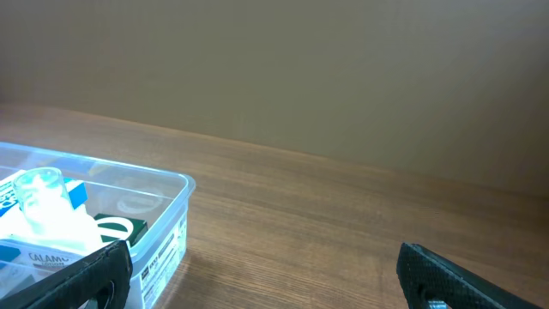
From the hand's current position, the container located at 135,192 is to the left.
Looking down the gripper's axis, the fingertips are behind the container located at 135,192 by 21 centimeters.
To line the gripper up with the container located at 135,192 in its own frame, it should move 17 centimeters to the left and 11 centimeters down.
